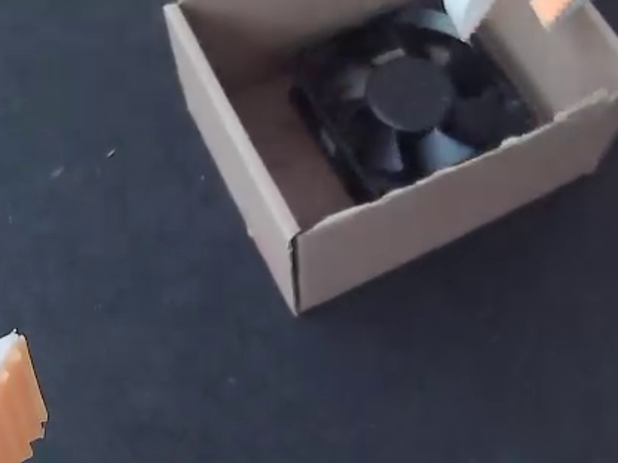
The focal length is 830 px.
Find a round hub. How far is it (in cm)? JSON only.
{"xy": [409, 91], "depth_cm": 38.4}
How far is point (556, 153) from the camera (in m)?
0.357
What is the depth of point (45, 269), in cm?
38.0
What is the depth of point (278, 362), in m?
0.367
